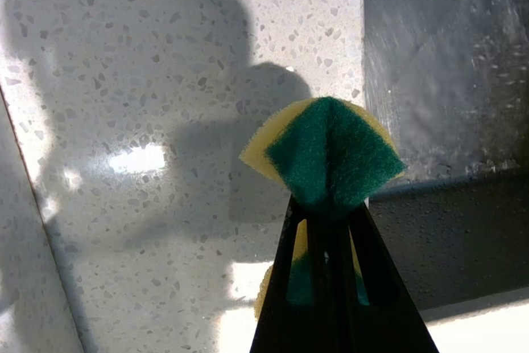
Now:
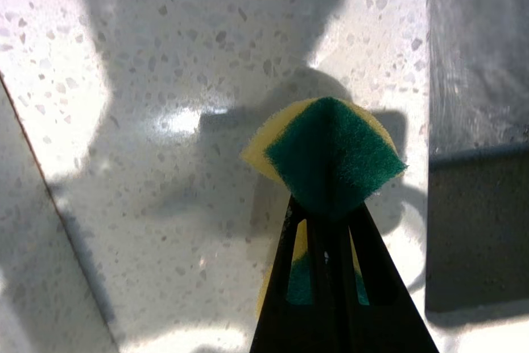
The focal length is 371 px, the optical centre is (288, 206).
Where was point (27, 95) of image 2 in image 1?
[28, 122]
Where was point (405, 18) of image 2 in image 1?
[346, 74]
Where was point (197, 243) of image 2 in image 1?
[173, 257]
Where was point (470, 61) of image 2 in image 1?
[400, 110]
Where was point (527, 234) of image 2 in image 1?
[452, 253]
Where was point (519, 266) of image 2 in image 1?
[446, 278]
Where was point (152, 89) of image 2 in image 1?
[141, 121]
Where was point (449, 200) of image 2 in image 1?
[387, 227]
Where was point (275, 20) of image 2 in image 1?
[247, 71]
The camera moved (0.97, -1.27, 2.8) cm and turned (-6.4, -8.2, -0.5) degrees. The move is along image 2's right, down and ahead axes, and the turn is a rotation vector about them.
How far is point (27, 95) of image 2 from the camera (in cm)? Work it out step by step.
Match in image 1: (28, 122)
Lens distortion: small
Without the rotation = (28, 122) rotated by (6.4, 8.2, 0.5) degrees = (95, 84)
Disparity in x = 95 − 27 = 68 px
Pixels from centre = 95 − 288 = -193 px
Depth = (focal length × move right − pixels from centre × move ahead) / disparity = (371 × 0.97 − (-193) × 2.8) / 68 = (359.87 − (-540.4)) / 68 = 900.27 / 68 = 13.2 cm
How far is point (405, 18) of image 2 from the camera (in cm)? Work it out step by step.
Match in image 1: (346, 74)
Lens distortion: small
Without the rotation = (346, 74) rotated by (6.4, 8.2, 0.5) degrees = (408, 20)
Disparity in x = 408 − 405 = 3 px, too small to triangulate
Estimated depth ≈ 13.1 cm
